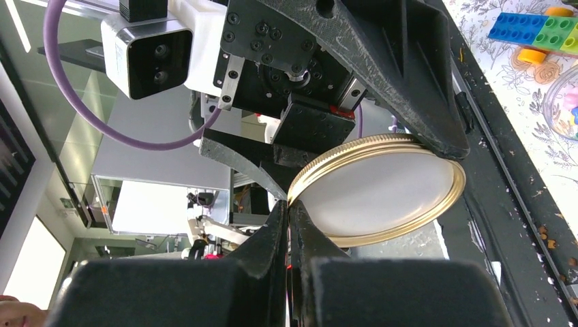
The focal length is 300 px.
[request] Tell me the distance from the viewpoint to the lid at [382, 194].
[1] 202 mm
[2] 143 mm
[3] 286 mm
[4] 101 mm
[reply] 2
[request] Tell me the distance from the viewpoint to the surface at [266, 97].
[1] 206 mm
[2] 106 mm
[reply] 1
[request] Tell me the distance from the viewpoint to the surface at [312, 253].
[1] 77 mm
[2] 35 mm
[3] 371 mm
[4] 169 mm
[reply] 1
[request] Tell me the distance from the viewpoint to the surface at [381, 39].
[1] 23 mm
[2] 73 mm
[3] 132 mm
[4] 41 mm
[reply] 3
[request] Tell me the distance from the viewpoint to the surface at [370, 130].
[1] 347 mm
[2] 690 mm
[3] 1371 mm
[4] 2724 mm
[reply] 2
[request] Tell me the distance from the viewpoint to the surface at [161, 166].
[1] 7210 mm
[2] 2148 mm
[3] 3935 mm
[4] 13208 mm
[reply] 2
